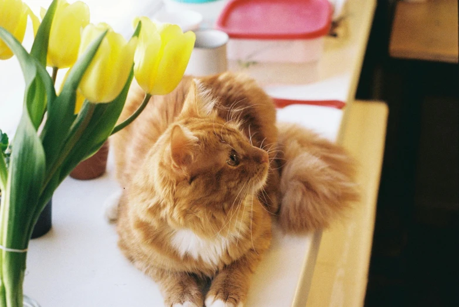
The white ceramic mug has a width of 7.9 centimeters.
When the green tulip leaf seen at column 64, row 111 and the red plastic object seen at column 313, row 103 are compared by distance to the camera, the closer is the green tulip leaf.
As far as I can tell, the white ceramic mug is 116.7 centimeters from the camera.
